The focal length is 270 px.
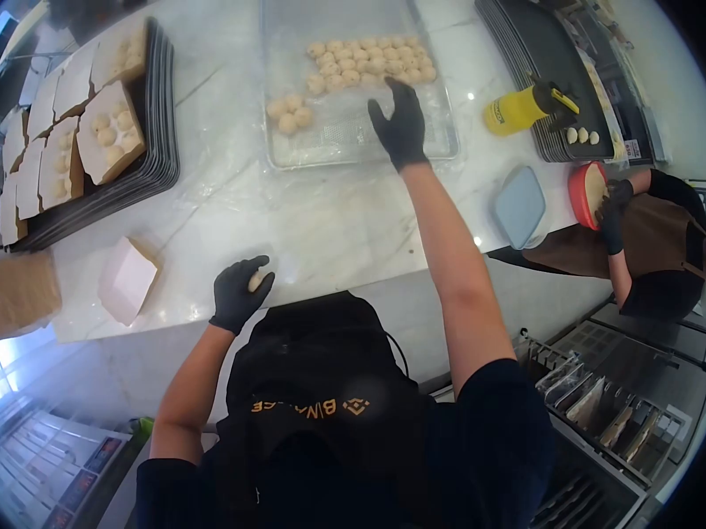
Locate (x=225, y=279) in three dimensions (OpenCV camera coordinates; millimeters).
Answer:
(-221, 28, 436)

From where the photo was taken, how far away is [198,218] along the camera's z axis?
0.473 meters

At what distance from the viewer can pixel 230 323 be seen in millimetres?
433

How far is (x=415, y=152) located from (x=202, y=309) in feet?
1.711

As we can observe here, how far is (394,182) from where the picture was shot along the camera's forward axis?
0.527 m

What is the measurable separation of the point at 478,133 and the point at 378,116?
0.289 m

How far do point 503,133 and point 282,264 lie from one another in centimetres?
61.8

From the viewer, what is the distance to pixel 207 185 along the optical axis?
461 millimetres

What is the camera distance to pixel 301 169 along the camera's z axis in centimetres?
48.7

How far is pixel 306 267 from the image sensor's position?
0.540 meters

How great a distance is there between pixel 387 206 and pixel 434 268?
0.187 meters

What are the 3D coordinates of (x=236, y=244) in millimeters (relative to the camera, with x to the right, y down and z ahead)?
(-231, -39, 503)

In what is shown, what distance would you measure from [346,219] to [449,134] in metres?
0.298

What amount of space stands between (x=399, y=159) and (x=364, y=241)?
19.4 cm

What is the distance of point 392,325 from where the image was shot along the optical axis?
139.9 cm

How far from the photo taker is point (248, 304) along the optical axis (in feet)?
1.455

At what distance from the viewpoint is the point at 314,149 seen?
18.75 inches

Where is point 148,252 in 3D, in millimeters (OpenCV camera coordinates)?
(-439, -23, 461)
